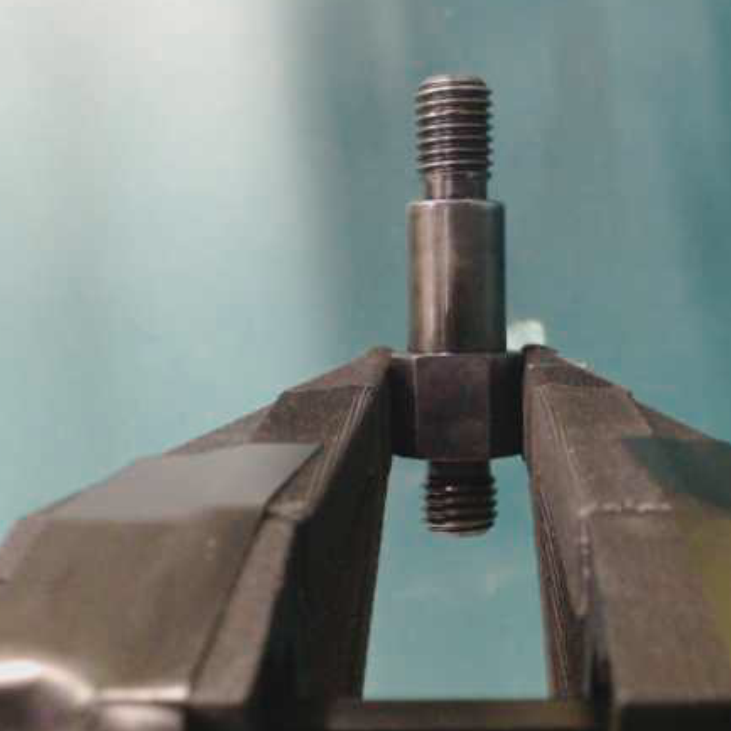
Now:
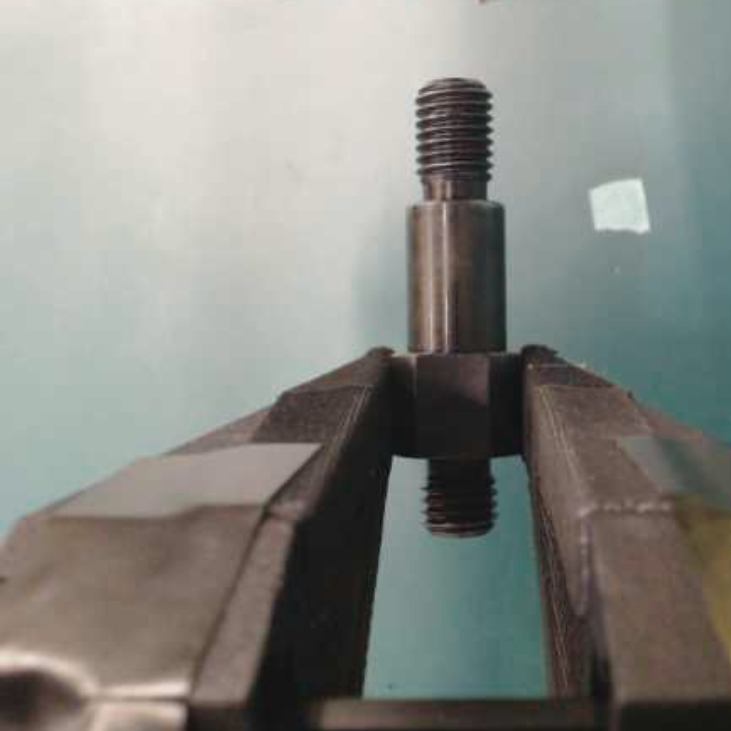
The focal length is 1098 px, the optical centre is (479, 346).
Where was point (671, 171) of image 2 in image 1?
out of view
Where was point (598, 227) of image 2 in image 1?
out of view
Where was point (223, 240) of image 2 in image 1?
[48, 9]
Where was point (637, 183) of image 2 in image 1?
out of view
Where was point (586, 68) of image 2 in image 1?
out of view
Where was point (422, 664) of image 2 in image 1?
hidden
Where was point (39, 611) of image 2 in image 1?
on the gripper
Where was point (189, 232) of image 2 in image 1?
[12, 3]
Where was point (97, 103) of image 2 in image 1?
out of view
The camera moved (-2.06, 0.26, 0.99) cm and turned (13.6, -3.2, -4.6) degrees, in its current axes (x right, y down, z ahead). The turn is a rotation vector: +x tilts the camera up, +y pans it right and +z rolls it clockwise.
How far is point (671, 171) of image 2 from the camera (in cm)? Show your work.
In image 1: out of view, so can't triangulate
Depth ≈ 25.4 cm
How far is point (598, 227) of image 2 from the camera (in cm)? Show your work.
In image 1: out of view, so can't triangulate
Depth ≈ 25.2 cm
